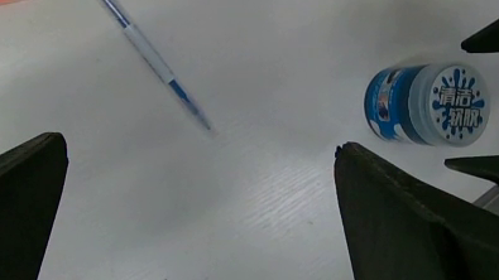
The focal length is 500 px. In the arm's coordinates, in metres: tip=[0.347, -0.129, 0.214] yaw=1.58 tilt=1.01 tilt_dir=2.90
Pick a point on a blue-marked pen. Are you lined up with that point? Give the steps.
Blue-marked pen: pixel (144, 47)
Where the gripper would land if lowered straight down: (99, 138)
Gap right in the image ≈ 0.028 m
Gap up in the image ≈ 0.064 m
Image right, in the arm's axes = (cos(yaw), sin(yaw)) = (cos(1.58), sin(1.58)) = (-0.009, 1.000)
Image up, in the arm's axes = (-sin(yaw), cos(yaw)) = (-1.000, -0.009)
Move = gap right × image right + gap up × image up = 0.028 × (-0.009, 1.000) + 0.064 × (-1.000, -0.009) = (-0.064, 0.027) m
Goal = tip + move = (0.347, -0.129) + (-0.064, 0.027) = (0.283, -0.102) m
Length of the move = √((-0.064)² + 0.027²) = 0.069 m
Lined up (within 0.02 m)? 0.069 ≥ 0.02, so no
